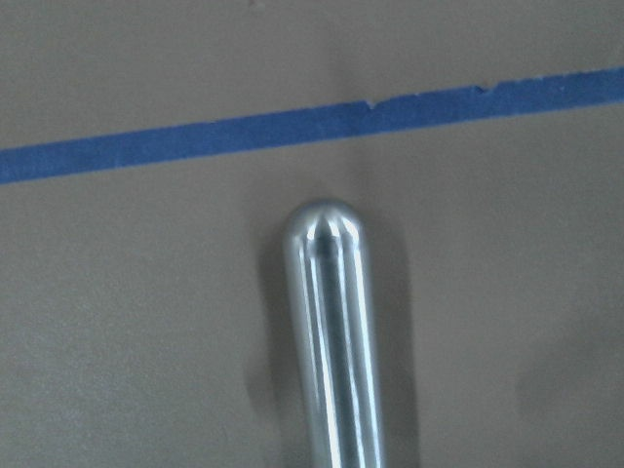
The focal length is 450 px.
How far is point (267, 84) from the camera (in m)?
0.13
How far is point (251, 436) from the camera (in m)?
0.16
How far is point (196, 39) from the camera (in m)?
0.12
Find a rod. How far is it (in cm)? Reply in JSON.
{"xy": [326, 251], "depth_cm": 13.0}
